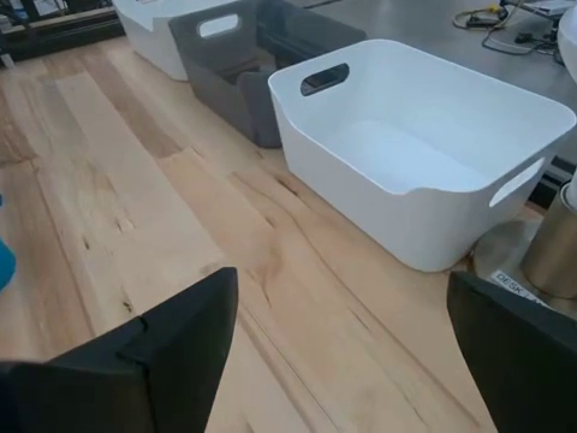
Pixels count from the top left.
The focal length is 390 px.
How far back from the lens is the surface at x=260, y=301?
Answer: roughly 26.1 centimeters
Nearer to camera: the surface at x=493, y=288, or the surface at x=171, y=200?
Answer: the surface at x=493, y=288
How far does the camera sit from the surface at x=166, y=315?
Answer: roughly 7.7 centimeters
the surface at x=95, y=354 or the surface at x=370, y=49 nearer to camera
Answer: the surface at x=95, y=354
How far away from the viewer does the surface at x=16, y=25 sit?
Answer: roughly 63.1 centimeters
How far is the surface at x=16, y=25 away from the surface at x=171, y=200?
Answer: roughly 51.9 centimeters
